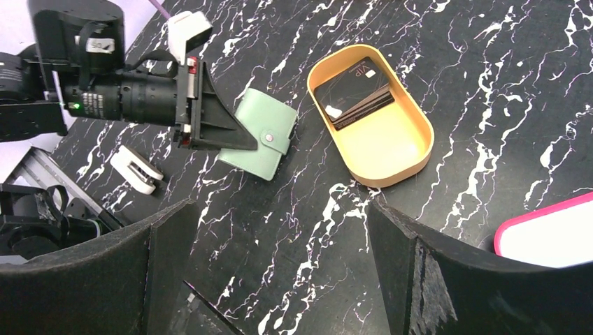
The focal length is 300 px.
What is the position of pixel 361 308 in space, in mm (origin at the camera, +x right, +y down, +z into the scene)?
(70, 149, 326)

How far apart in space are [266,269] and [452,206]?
23.0cm

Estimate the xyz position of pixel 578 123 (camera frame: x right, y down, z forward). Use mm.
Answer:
(299, -50, 319)

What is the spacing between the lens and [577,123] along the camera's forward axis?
319 mm

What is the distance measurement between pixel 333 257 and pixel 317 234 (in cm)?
3.4

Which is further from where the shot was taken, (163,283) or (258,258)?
(258,258)

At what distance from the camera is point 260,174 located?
0.396 metres

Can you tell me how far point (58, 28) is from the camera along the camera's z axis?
10.16 inches

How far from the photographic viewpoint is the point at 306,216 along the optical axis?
0.384 metres

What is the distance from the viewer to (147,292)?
3.81 inches

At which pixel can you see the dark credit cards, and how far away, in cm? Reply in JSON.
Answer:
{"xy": [353, 95], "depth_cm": 38.8}

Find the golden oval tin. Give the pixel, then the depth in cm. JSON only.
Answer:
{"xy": [381, 150], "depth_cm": 37.7}

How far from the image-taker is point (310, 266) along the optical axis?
360 millimetres

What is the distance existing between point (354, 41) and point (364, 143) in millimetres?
174

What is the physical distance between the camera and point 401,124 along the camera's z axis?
1.242 ft

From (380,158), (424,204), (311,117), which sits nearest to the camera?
(424,204)

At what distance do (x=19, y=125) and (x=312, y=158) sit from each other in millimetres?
307

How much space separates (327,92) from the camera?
0.403 m

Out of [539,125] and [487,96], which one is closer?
[539,125]
